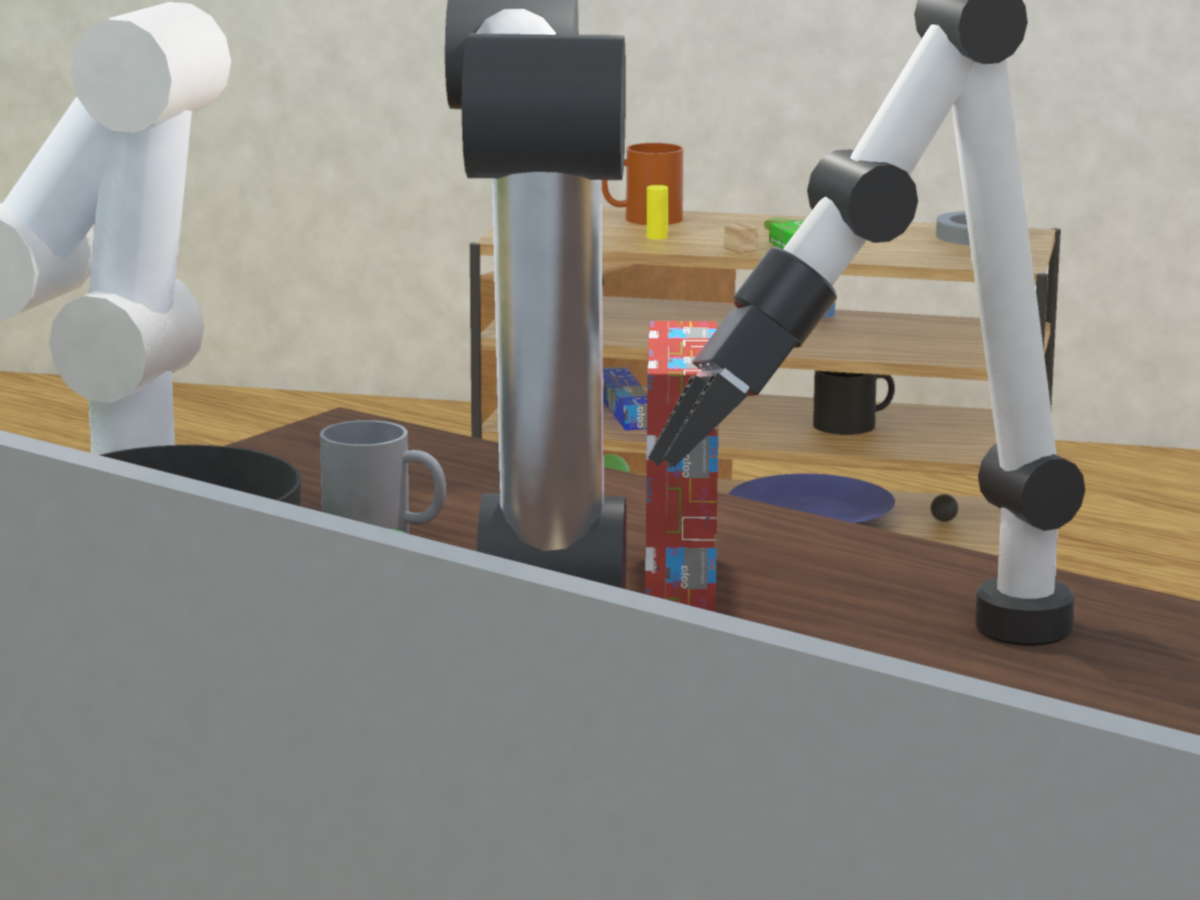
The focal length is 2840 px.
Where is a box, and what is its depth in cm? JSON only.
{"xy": [682, 485], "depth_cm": 223.0}
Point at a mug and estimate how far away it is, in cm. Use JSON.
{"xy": [373, 474], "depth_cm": 241.1}
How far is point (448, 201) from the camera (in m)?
5.443
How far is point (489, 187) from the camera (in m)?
5.417
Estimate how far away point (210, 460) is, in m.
2.328
